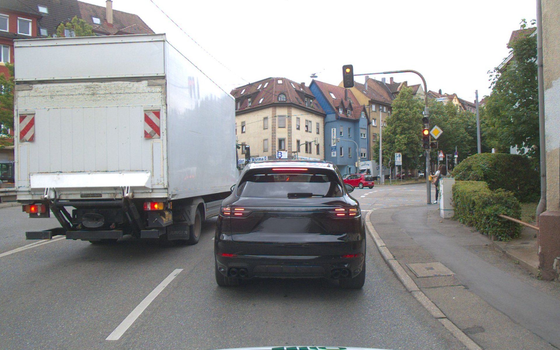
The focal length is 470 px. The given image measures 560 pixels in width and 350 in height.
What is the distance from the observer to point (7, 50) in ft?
24.4

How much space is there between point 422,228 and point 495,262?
157 inches

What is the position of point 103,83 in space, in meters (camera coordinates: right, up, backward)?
(-2.81, 1.31, -7.30)

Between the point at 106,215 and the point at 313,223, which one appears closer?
the point at 313,223

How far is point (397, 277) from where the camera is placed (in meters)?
6.91

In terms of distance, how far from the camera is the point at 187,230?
892 centimetres

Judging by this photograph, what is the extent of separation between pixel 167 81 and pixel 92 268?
298cm

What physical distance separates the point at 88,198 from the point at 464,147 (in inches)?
2973

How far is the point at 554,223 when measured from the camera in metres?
6.23

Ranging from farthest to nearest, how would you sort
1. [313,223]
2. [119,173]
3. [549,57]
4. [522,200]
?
1. [522,200]
2. [119,173]
3. [549,57]
4. [313,223]

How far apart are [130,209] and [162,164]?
838mm

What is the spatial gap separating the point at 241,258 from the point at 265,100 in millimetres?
66730

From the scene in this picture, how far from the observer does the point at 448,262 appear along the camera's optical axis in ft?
24.0

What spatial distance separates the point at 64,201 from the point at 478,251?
683cm

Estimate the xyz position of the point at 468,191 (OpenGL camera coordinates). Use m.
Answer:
(4.07, -0.41, -10.39)

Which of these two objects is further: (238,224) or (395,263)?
(395,263)

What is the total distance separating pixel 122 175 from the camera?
722 cm

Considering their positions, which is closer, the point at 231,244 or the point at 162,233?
the point at 231,244

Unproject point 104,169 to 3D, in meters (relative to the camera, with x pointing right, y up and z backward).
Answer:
(-2.77, 0.04, -7.24)

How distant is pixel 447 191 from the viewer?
42.4ft

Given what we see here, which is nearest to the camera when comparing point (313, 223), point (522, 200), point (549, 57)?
point (313, 223)

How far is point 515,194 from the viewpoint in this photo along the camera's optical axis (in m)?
8.98

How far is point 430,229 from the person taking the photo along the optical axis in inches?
428
